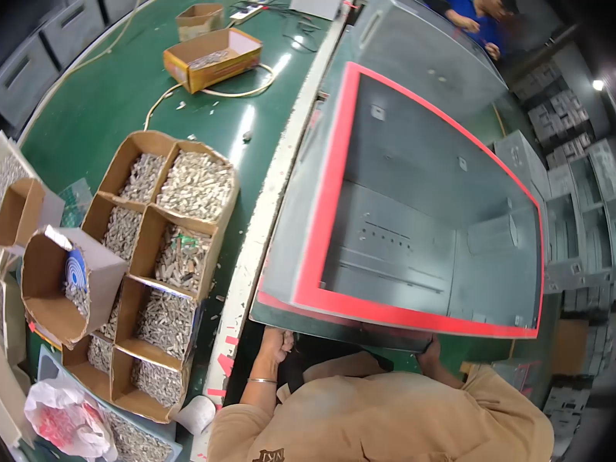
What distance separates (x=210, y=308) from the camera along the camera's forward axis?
430 mm

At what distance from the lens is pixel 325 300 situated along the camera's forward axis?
181mm

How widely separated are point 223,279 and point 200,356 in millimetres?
173

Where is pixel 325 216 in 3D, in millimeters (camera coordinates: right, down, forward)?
(15, -12, 195)

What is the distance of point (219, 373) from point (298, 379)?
0.528 ft

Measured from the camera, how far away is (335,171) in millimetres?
206

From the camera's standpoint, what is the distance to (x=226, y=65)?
474 millimetres

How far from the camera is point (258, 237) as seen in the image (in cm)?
47.2

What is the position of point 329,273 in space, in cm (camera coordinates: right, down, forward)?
(4.6, 9.2, 50.9)

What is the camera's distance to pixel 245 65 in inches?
20.47

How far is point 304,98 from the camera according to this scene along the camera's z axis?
1.877 ft

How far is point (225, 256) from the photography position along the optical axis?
461 mm

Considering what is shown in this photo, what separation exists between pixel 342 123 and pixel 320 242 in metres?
0.127

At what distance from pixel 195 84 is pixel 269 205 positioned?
382 mm

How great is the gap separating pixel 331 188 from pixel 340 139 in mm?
56

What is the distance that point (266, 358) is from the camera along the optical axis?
416 mm

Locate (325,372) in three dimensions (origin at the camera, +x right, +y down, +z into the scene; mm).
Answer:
(36, 252, 372)
